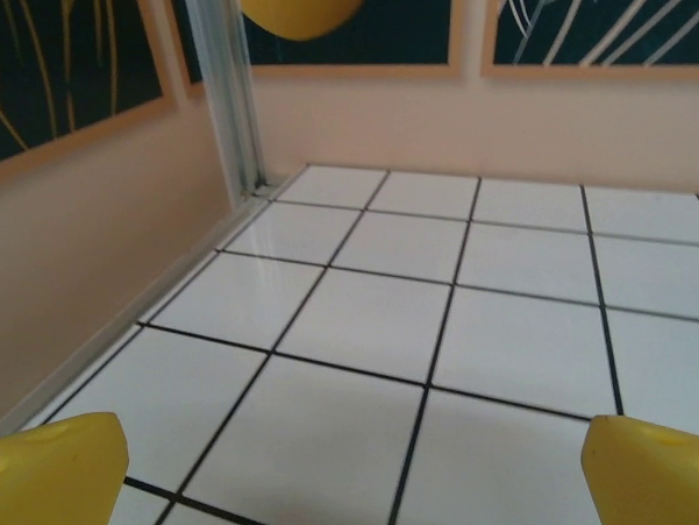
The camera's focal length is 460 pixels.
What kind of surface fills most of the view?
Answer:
White square tiles with dark grout
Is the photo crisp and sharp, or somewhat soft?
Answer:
It is somewhat soft, with little fine detail.
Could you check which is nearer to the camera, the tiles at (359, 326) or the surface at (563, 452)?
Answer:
the surface at (563, 452)
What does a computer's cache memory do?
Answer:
It keeps frequently used data close at hand so the processor can get to it faster.
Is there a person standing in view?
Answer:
No, nobody is visible in the photo.
